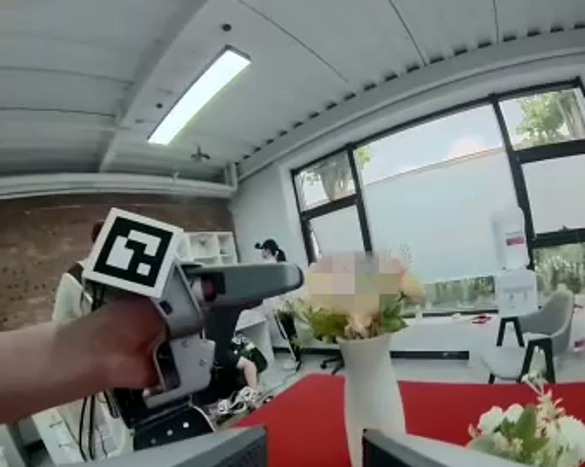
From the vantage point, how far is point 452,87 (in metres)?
2.220

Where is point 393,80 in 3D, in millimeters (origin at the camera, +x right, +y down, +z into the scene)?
(979, -1608, 2498)

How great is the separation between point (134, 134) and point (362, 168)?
2.578 metres

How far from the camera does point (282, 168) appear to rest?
144.57 inches

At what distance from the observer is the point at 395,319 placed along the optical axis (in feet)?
0.968

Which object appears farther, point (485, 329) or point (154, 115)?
point (154, 115)

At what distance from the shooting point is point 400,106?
2.568 metres

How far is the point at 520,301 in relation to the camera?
4.999 ft

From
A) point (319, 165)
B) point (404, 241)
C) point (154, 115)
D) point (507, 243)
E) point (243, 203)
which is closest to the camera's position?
point (507, 243)

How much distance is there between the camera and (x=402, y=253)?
284.0 cm

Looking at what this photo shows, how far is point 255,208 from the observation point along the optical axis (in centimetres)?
394.6

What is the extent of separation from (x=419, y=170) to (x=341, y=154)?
100.7cm

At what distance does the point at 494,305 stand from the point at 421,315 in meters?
0.806

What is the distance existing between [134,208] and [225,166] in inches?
56.81

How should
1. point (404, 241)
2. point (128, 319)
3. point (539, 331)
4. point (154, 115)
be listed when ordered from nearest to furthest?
point (128, 319) → point (539, 331) → point (154, 115) → point (404, 241)

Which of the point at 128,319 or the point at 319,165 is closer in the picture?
the point at 128,319

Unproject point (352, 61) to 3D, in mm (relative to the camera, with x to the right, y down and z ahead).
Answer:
(495, -1572, 2225)

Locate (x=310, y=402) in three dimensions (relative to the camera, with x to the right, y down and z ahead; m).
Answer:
(0.041, 0.427, 0.571)

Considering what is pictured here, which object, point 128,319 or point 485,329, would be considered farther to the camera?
point 485,329

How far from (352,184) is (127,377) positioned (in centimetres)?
328.8

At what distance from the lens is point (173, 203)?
3576 mm

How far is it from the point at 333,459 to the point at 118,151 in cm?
347.8

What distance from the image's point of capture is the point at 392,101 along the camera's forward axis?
2562 millimetres
